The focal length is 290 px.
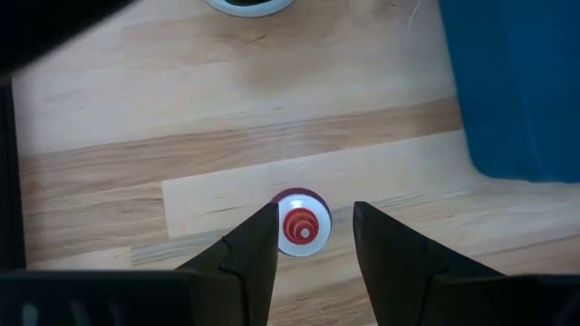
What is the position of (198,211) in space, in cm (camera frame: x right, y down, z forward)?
(-7.1, 3.5, 22.1)

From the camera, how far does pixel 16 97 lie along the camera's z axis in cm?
22.4

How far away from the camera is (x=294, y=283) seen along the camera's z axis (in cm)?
21.9

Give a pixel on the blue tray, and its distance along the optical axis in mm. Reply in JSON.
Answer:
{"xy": [517, 86], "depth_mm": 173}

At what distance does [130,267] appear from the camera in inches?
8.47

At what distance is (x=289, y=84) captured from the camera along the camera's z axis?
23.4cm

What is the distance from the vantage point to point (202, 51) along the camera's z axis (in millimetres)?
234

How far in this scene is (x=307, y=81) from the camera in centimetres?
23.4

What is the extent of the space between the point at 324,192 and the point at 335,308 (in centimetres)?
8.7

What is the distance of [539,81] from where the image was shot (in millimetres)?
240

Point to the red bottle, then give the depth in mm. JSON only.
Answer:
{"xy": [302, 225], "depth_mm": 125}

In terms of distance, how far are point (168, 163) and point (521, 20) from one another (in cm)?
31.2

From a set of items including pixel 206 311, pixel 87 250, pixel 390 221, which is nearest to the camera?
pixel 206 311

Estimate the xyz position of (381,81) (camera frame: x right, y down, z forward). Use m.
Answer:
(0.073, -0.068, 0.237)

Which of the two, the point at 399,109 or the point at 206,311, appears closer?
the point at 206,311

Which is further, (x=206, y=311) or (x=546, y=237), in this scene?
(x=546, y=237)

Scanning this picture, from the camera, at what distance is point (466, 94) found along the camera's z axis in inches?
8.80

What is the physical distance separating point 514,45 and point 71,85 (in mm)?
310

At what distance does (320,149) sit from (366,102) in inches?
2.11
